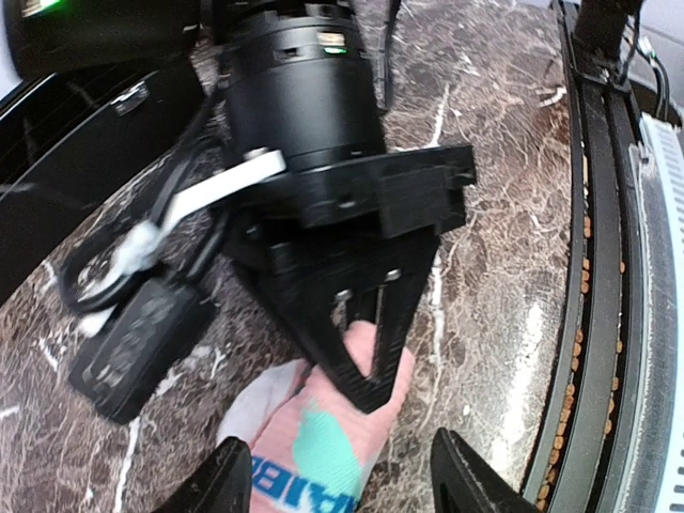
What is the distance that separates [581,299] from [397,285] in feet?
0.468

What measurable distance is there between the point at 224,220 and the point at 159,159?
9.71 inches

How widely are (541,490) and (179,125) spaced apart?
386mm

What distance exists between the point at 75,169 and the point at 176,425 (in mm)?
225

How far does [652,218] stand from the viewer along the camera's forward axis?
20.1cm

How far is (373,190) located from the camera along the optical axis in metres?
0.087

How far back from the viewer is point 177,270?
103mm

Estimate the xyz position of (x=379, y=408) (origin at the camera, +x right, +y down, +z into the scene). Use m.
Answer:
(0.020, 0.064, 0.146)

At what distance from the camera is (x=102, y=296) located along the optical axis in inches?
3.26

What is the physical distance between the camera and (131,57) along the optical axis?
0.097 meters

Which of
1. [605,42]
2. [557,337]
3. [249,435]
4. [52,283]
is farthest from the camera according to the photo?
[605,42]

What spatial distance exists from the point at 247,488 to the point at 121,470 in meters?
0.149

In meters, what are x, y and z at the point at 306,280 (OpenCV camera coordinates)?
(-0.008, 0.007, 0.107)

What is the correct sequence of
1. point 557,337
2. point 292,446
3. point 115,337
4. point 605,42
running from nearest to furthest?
point 115,337 → point 292,446 → point 557,337 → point 605,42

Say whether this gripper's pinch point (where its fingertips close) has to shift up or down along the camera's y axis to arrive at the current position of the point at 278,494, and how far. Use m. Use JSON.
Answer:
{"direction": "down", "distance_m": 0.034}

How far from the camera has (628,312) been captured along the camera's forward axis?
0.175 metres

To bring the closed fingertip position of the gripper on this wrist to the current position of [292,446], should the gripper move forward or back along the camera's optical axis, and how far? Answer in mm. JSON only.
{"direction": "forward", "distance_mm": 36}

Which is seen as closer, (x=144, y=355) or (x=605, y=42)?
(x=144, y=355)

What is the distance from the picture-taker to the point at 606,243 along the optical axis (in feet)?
0.662

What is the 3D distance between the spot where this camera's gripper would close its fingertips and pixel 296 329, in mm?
41

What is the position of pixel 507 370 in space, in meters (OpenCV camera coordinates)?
(0.092, 0.060, 0.175)

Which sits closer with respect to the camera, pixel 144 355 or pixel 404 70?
pixel 144 355

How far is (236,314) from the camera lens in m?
0.215

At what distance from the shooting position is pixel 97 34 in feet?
0.254

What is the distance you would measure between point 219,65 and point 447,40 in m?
0.363

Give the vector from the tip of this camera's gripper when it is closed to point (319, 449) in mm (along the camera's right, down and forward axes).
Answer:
(-7, 19, 34)

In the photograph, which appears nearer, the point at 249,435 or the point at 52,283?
the point at 249,435
